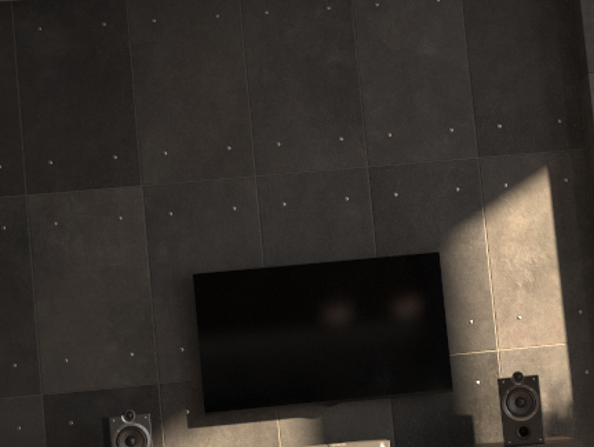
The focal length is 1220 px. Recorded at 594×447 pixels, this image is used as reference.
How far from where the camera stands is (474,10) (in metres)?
6.49

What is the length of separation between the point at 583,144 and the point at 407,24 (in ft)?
3.71

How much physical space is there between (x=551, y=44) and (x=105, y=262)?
2.61 m

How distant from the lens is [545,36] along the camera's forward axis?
647cm

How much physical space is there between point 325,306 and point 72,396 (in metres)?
1.36

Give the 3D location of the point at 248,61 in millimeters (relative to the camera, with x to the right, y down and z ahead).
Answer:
(-247, -842, 6449)

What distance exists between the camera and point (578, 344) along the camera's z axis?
20.5 ft

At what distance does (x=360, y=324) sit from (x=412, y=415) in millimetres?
547

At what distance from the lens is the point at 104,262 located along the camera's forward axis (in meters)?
6.31

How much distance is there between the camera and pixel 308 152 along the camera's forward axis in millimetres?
6387

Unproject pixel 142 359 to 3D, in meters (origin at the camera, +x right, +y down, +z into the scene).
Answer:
(-0.78, 0.69, 6.25)

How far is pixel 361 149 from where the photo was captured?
21.0ft

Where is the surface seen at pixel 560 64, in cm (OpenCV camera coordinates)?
(140, -85, 646)

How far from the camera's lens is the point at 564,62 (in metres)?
6.45

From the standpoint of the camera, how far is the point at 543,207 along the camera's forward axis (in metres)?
6.35

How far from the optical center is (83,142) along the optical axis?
6.39 metres

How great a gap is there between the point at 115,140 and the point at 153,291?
2.66ft

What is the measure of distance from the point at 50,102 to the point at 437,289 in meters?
2.21
